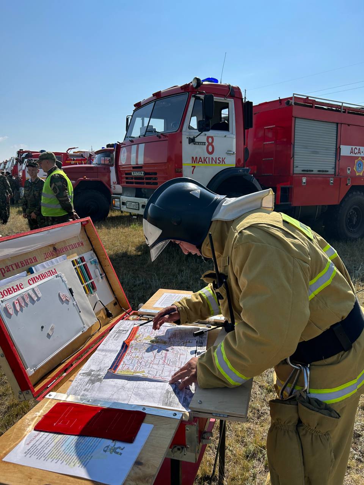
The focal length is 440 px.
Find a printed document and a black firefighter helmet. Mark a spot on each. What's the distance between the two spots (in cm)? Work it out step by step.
Printed document: pixel (170, 299), depth ≈ 196.5 cm
Black firefighter helmet: pixel (178, 214), depth ≈ 134.2 cm
Difference in the image plane ≈ 34.1 cm
Depth difference = 196.5 - 134.2 = 62.3 cm
Distance = √(difference in the image plane² + depth difference²) = √(34.1² + 62.3²) = 71.0 cm
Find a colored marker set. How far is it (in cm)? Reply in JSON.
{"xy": [84, 275], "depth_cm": 183.4}
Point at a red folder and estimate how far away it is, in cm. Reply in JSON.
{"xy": [92, 422], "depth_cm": 124.6}
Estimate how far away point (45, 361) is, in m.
1.479
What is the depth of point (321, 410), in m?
1.267
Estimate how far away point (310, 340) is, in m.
1.297
